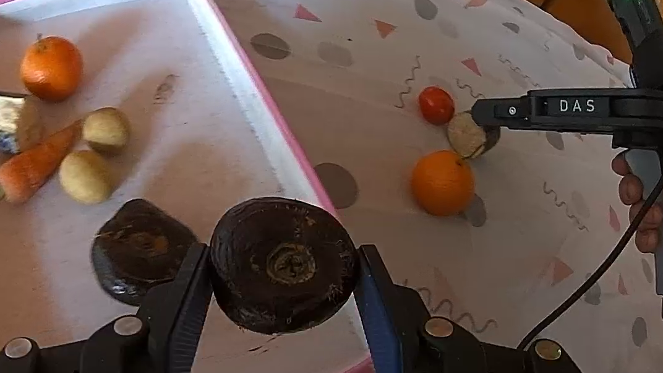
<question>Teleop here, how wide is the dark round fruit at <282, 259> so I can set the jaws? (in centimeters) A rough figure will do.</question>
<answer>4 centimeters</answer>
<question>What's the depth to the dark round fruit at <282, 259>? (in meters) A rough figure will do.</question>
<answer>0.10 meters</answer>
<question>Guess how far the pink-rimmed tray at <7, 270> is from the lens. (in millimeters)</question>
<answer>142 millimeters</answer>
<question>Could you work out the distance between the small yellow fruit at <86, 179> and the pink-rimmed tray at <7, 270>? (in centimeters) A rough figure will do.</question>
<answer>6 centimeters</answer>
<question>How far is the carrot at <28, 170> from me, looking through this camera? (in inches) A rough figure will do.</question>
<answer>6 inches</answer>
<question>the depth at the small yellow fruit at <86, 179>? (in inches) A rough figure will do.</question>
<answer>6 inches</answer>
